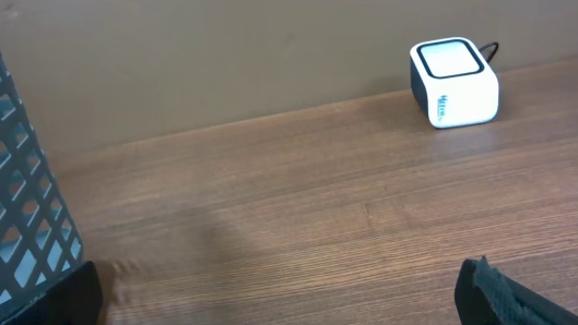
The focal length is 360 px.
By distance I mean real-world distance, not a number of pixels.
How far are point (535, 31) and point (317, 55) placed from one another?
0.367 metres

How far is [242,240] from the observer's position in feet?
1.200

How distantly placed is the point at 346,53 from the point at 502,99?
244 millimetres

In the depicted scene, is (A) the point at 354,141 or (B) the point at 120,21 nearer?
(A) the point at 354,141

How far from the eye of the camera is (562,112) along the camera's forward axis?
46.5cm

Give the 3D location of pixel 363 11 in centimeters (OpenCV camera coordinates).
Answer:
(11.7, -24.0, 55.7)

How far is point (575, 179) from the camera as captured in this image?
14.05 inches

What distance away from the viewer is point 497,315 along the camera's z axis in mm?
80

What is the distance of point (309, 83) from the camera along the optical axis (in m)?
0.612

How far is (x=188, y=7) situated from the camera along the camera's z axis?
537 millimetres

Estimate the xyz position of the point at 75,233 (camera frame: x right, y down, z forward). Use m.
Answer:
(-0.201, 0.068, 0.329)

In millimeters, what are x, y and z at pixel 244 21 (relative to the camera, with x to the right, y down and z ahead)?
(-71, -224, 553)

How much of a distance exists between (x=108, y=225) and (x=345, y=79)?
0.429 meters

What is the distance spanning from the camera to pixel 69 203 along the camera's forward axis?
1.606 ft

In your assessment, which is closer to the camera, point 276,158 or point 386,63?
point 276,158

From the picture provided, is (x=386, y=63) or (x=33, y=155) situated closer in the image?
(x=33, y=155)

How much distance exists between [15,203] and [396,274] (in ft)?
0.954

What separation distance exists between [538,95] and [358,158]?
0.961ft

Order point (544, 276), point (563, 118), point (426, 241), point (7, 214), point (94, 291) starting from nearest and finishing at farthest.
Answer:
point (94, 291) < point (7, 214) < point (544, 276) < point (426, 241) < point (563, 118)

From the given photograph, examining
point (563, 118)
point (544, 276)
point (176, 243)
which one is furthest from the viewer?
point (563, 118)

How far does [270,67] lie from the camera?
1.945 feet

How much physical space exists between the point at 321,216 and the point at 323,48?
32.2 centimetres

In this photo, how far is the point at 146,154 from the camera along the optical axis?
0.580m
